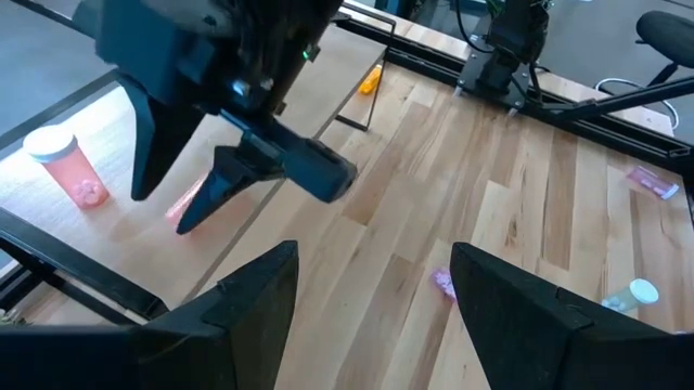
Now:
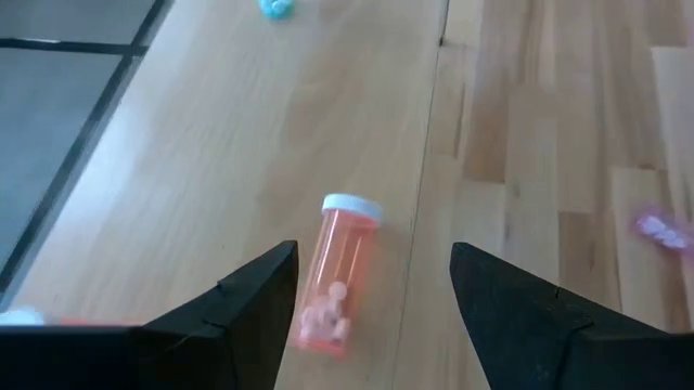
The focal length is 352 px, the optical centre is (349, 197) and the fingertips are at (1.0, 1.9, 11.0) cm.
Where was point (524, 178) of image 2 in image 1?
[381, 227]
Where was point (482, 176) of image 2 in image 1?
[354, 217]
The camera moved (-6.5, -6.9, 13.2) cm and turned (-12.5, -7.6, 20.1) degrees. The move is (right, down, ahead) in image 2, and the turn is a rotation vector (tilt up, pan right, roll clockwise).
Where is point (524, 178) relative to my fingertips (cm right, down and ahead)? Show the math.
In image 1: (381, 227)
Lens distortion: small
Without the rotation = (381, 227) rotated by (12.5, 7.6, -20.1) degrees = (424, 129)
Parallax in x = 424 - 524 = -100 px
Pixels from centre = 424 - 349 = 75 px
Depth = (focal length × move right - pixels from centre × move ahead) / parallax = (352 × (-6.5) - 75 × 13.2) / (-100) = (-2288 - 990) / (-100) = -3278 / (-100) = 32.8 cm
Right of the camera = (x - centre x) × depth / focal length = (524 - 349) × 32.8 / 352 = 16.3 cm
Down from the camera = (y - centre y) × depth / focal length = (178 - 197) × 32.8 / 352 = -1.8 cm
Offset = (right, down, depth) - fingertips = (16.3, -1.8, 32.8) - (1.0, 1.9, 11.0) = (15.3, -3.7, 21.8) cm
Between the fingers? no
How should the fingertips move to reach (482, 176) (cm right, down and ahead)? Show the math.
In image 1: (354, 217)
Lens distortion: small
Without the rotation = (354, 217) rotated by (12.5, 7.6, -20.1) degrees = (394, 130)
Parallax in x = 394 - 482 = -88 px
Pixels from centre = 394 - 349 = 45 px
Depth = (focal length × move right - pixels from centre × move ahead) / parallax = (352 × (-6.5) - 45 × 13.2) / (-88) = (-2288 - 594) / (-88) = -2882 / (-88) = 32.8 cm
Right of the camera = (x - centre x) × depth / focal length = (482 - 349) × 32.8 / 352 = 12.4 cm
Down from the camera = (y - centre y) × depth / focal length = (176 - 197) × 32.8 / 352 = -2.0 cm
Offset = (right, down, depth) - fingertips = (12.4, -2.0, 32.8) - (1.0, 1.9, 11.0) = (11.4, -3.9, 21.8) cm
Between the fingers? no
